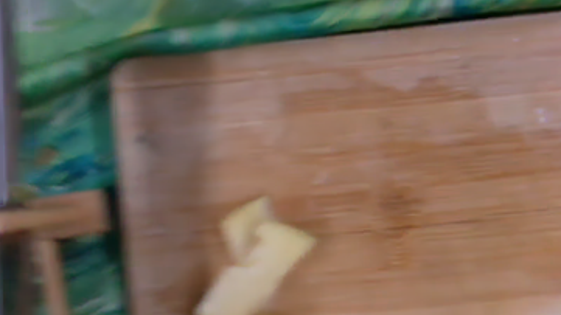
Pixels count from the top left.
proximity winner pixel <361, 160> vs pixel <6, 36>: pixel <6, 36>
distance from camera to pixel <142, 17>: 36 centimetres
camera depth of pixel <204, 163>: 34 centimetres
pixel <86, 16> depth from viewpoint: 36 centimetres
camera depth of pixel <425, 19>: 33 centimetres
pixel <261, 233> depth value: 33 centimetres
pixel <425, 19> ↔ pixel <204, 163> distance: 13 centimetres
